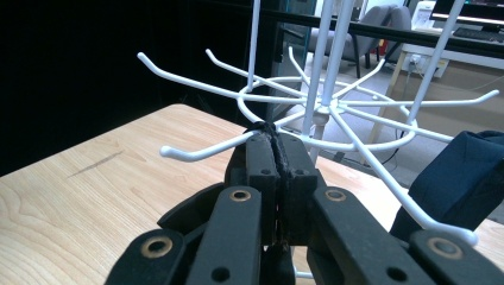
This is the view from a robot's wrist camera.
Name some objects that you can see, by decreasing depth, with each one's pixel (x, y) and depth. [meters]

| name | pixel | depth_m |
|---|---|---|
| gray office chair | [399, 17] | 2.730 |
| gray office chair | [356, 46] | 2.720 |
| black keyboard | [467, 33] | 1.237 |
| wooden desk | [466, 76] | 1.085 |
| wooden desk | [65, 217] | 0.313 |

